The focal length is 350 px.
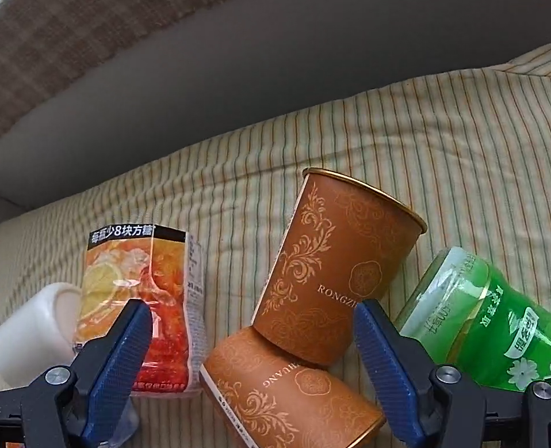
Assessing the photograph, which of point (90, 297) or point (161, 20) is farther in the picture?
point (161, 20)

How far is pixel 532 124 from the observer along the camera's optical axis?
0.183 metres

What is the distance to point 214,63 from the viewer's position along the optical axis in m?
0.322

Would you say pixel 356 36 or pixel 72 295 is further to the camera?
pixel 356 36

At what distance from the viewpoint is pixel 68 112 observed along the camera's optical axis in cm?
35.1

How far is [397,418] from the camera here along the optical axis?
0.074 m

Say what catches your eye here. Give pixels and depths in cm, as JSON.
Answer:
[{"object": "striped tablecloth", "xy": [518, 173], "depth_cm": 18.3}]

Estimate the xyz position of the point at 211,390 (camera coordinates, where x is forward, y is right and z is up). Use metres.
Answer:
(0.162, -0.031, -0.083)

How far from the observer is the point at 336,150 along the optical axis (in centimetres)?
23.9

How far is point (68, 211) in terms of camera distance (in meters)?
0.334

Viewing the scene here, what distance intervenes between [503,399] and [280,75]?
34.2 cm

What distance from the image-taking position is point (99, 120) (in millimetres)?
372

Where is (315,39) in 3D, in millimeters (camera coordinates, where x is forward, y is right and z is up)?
(303, 40, 174)

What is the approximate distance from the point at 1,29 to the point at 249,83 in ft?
0.890

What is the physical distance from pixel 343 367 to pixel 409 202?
0.106 m

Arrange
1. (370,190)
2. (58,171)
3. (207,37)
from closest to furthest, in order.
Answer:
(370,190) < (207,37) < (58,171)

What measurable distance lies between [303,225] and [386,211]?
0.039 metres

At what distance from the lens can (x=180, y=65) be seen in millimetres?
319
